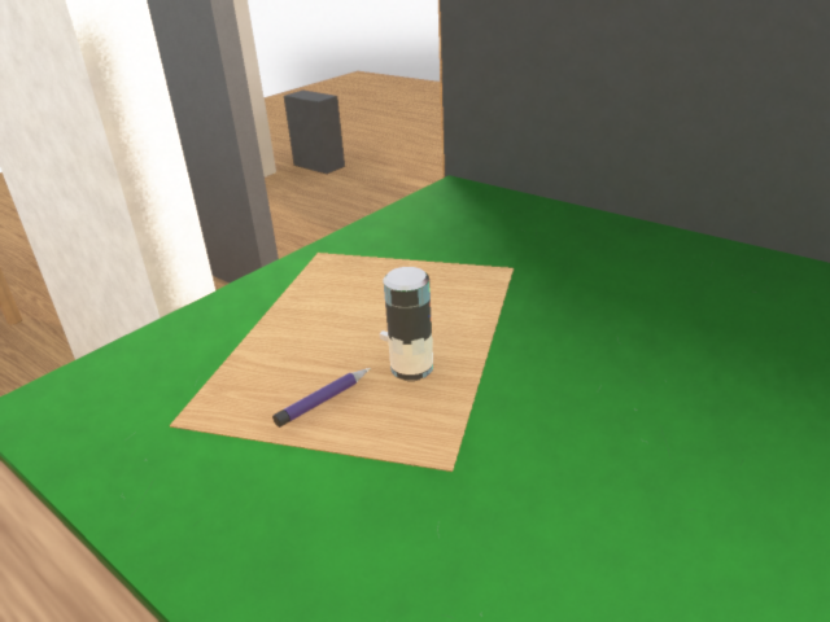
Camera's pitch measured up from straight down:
59 degrees
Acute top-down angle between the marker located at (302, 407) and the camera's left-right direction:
43 degrees
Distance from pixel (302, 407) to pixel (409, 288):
7.2 inches
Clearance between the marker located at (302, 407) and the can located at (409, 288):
1.0 inches
